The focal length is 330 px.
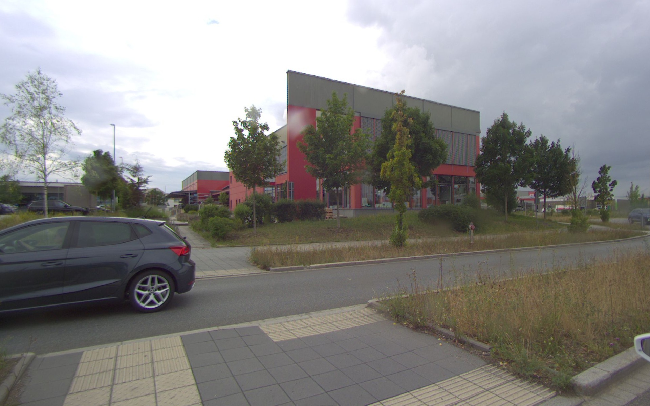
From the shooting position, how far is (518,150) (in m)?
29.2

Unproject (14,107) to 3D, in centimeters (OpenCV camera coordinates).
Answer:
(-1189, -357, 1264)

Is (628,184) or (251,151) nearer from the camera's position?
(251,151)

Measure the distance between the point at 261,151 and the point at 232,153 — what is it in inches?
60.6

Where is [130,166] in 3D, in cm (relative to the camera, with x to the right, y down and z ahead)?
(-1277, -241, 2156)

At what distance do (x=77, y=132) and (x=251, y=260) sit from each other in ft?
32.7

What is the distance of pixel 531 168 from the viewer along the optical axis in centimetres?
3273

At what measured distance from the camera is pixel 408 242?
43.0ft

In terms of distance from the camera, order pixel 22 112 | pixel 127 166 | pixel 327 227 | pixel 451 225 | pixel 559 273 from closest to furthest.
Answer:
pixel 559 273
pixel 22 112
pixel 327 227
pixel 127 166
pixel 451 225

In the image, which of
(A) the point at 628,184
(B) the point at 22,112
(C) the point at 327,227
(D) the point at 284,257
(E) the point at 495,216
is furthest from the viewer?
(A) the point at 628,184

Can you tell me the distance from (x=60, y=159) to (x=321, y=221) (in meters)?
13.3

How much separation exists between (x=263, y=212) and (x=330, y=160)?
7.32m

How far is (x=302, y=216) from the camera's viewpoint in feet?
81.9

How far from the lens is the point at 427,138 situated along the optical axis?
20221mm

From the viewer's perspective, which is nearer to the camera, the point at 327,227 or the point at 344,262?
the point at 344,262

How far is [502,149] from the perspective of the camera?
27864 mm

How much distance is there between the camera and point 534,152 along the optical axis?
29.0 metres

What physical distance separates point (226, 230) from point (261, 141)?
14.8 ft

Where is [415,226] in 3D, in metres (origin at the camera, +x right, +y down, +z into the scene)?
(5.90, 1.38, 22.33)

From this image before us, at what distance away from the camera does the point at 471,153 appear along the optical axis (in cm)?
3729

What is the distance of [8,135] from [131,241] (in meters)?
12.3

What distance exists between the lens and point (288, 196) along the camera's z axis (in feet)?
80.2

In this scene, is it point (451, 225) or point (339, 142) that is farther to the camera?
point (451, 225)
